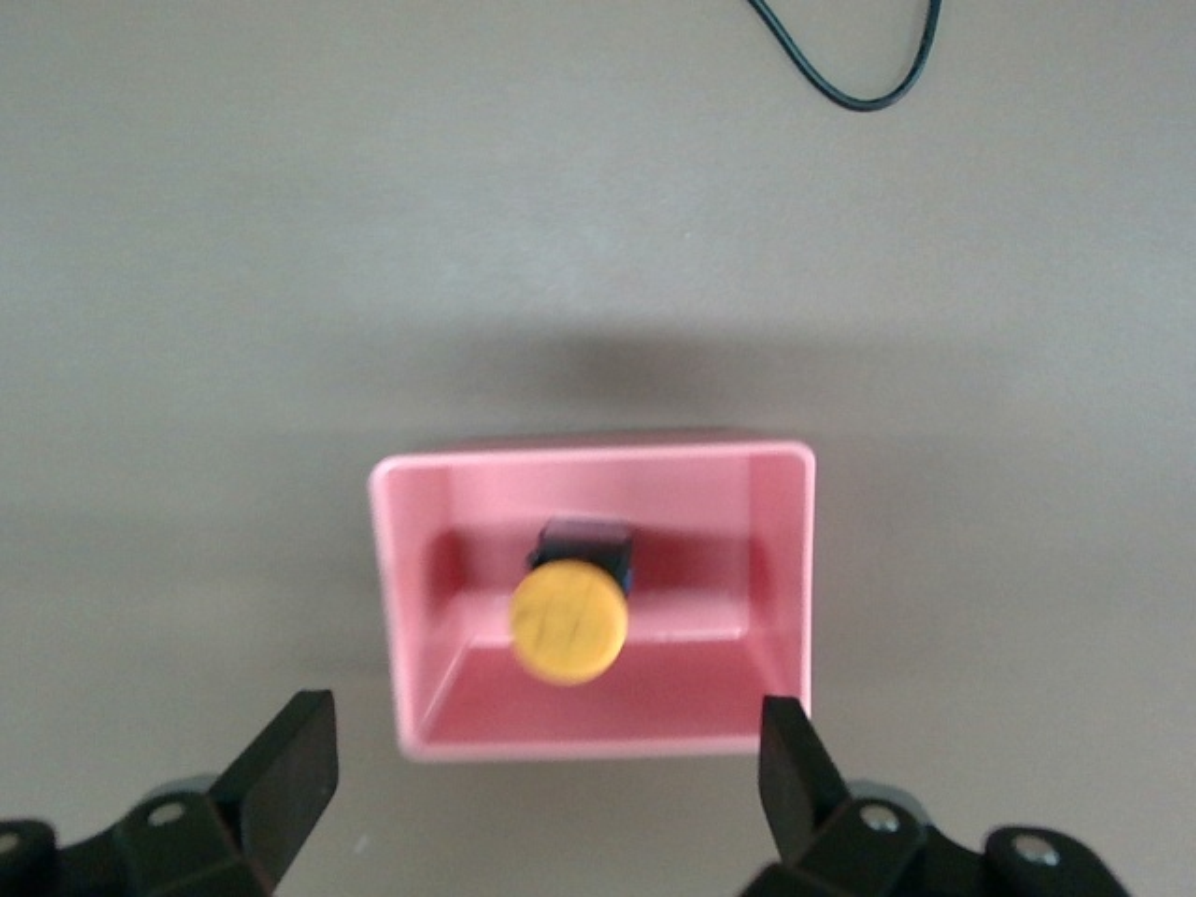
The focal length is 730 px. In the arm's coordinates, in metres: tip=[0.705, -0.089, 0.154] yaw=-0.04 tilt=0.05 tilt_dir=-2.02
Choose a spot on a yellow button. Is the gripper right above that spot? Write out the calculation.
Yellow button: pixel (570, 606)
Spot straight below the gripper: (570, 604)
Offset right in the image ≈ 0.000 m
Offset up in the image ≈ 0.000 m
Image right, in the arm's axes = (cos(yaw), sin(yaw)) = (cos(-0.04), sin(-0.04)) = (0.999, -0.040)
Image up, in the arm's axes = (-sin(yaw), cos(yaw)) = (0.040, 0.999)
Move = offset right × image right + offset up × image up = 0.000 × (0.999, -0.040) + 0.000 × (0.040, 0.999) = (0.000, 0.000) m
New position = tip + move = (0.705, -0.089) + (0.000, 0.000) = (0.705, -0.089) m
Distance to move = √(0.000² + 0.000²) = 0.000 m
Lined up (within 0.02 m)? 0.000 < 0.02, so yes
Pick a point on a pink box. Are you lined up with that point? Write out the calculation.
Pink box: pixel (720, 512)
Spot straight below the gripper: (570, 604)
Offset right in the image ≈ 0.060 m
Offset up in the image ≈ 0.009 m
Image right, in the arm's axes = (cos(yaw), sin(yaw)) = (cos(-0.04), sin(-0.04)) = (0.999, -0.040)
Image up, in the arm's axes = (-sin(yaw), cos(yaw)) = (0.040, 0.999)
Move = offset right × image right + offset up × image up = 0.060 × (0.999, -0.040) + 0.009 × (0.040, 0.999) = (0.060, 0.007) m
New position = tip + move = (0.705, -0.089) + (0.060, 0.007) = (0.765, -0.082) m
Distance to move = √(0.060² + 0.007²) = 0.060 m
Lined up (within 0.02 m)? 0.060 ≥ 0.02, so no
